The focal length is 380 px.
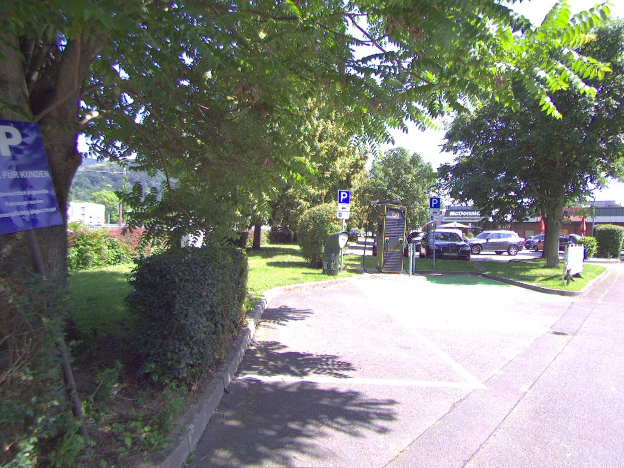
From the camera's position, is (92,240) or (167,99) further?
(92,240)

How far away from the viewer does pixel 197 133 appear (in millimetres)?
5224

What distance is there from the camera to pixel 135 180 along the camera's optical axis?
18.9ft

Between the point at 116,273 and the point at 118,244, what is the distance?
2.99m

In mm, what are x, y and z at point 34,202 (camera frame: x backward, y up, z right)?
(-2201, 177, -1626)

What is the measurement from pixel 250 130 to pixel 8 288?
262cm

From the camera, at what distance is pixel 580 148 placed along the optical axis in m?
12.7

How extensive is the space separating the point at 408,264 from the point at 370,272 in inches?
120

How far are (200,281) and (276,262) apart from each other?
1027 centimetres

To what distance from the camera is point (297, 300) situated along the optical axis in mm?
7973

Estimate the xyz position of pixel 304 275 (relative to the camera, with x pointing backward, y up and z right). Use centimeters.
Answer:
(-1043, -110, -21)

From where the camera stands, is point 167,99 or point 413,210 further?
point 413,210

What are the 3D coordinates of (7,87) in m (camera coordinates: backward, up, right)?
(-2.77, 1.04, -2.25)

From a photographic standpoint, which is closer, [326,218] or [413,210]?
[326,218]

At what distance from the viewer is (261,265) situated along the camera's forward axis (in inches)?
460

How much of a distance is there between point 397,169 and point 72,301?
2794 centimetres

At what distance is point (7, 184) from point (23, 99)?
1231 millimetres

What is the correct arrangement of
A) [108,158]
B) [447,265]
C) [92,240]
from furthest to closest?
[447,265], [92,240], [108,158]

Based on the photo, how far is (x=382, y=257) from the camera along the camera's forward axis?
42.0 feet

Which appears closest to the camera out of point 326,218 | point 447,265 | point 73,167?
point 73,167

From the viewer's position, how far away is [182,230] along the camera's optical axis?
270 inches

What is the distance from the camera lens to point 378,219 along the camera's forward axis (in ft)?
42.3

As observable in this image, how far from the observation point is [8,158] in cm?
208
